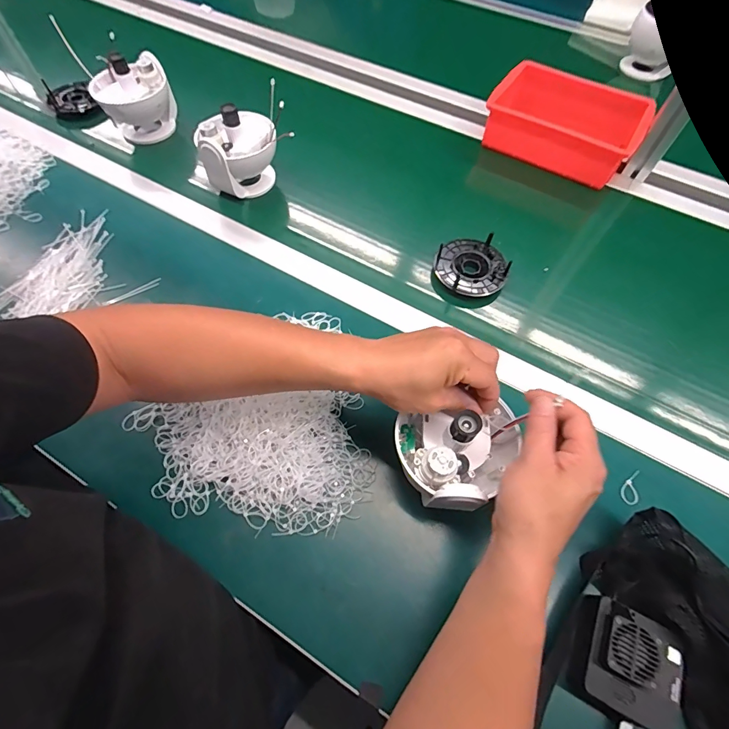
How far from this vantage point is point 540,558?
0.272 metres

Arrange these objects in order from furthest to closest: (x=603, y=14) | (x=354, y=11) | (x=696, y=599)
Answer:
(x=354, y=11) → (x=603, y=14) → (x=696, y=599)

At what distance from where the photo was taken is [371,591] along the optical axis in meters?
0.371

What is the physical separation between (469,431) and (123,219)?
59.3 cm

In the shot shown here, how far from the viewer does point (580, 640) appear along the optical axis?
1.144 ft

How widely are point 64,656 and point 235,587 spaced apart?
0.190 meters

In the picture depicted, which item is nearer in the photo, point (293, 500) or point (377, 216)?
point (293, 500)

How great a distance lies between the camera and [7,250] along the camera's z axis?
56.6 centimetres

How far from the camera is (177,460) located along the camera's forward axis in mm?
419

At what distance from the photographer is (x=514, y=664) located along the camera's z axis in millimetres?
261

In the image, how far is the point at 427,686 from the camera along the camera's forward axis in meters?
0.298

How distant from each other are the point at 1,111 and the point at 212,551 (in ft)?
3.033

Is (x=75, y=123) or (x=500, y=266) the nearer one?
(x=500, y=266)

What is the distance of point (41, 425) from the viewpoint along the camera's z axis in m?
0.270

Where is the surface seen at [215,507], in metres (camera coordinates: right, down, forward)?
(-0.154, 0.148, 0.404)

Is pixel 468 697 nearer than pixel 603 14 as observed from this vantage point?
Yes

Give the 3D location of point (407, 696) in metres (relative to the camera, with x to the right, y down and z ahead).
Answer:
(0.034, 0.261, 0.307)

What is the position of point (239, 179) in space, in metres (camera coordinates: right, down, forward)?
(-0.195, -0.288, 0.612)

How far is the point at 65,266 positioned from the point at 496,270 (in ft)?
1.942

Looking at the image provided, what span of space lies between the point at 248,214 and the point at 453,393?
1.531ft

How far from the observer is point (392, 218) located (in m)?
0.906

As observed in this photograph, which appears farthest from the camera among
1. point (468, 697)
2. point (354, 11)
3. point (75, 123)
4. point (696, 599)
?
point (354, 11)

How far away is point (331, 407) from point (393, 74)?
74.7 cm
